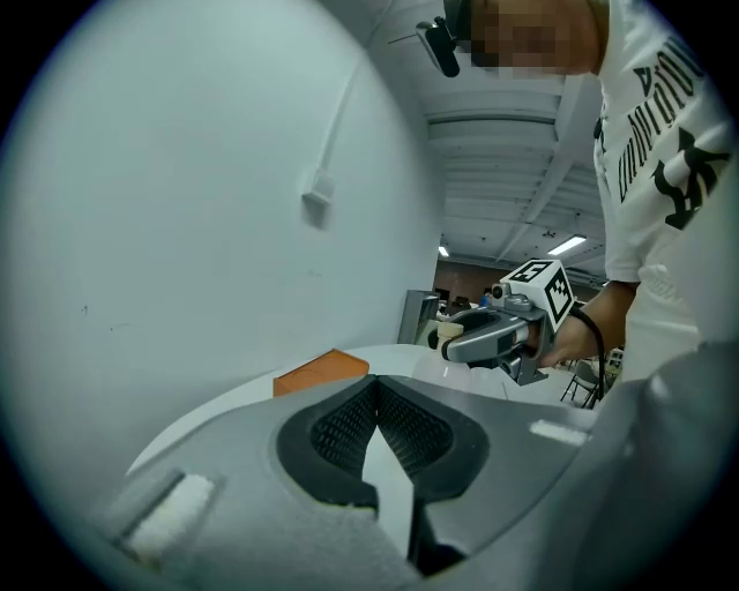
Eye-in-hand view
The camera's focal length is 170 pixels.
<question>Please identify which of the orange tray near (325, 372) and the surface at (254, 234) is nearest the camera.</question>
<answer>surface at (254, 234)</answer>
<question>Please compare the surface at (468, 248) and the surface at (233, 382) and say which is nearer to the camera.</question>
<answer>surface at (233, 382)</answer>
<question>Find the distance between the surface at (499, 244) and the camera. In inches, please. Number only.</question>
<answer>150.1</answer>
